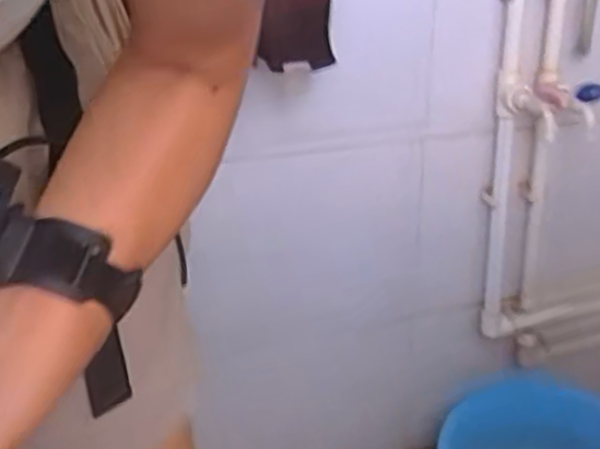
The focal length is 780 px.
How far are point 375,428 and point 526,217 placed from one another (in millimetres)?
460

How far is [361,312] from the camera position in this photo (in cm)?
136.4

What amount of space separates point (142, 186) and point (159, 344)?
24.9cm

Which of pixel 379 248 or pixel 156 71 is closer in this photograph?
pixel 156 71

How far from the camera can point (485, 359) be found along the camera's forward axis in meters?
1.29

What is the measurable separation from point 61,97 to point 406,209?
809mm

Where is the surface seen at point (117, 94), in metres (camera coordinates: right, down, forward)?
(-0.097, -0.070, 0.417)

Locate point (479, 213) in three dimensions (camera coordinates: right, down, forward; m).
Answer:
(0.279, -0.018, 1.201)

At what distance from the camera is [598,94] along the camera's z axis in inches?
38.55

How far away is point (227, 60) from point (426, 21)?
722mm

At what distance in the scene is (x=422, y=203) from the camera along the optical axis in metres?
1.22

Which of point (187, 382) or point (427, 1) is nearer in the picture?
point (187, 382)

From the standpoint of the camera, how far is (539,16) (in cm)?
105.9

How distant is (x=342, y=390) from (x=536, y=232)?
44.4 centimetres

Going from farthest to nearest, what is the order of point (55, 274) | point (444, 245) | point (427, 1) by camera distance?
point (444, 245) → point (427, 1) → point (55, 274)

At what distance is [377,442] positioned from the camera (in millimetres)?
1380

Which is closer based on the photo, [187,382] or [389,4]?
[187,382]

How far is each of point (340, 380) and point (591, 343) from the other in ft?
1.44

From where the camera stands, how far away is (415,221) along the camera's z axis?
4.093 ft

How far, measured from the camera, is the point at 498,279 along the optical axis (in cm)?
123.1

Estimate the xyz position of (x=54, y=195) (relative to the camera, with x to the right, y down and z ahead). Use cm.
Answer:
(-12.9, -1.6, 41.8)

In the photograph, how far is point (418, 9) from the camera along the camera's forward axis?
1.06 metres

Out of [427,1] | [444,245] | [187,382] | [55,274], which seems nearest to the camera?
[55,274]
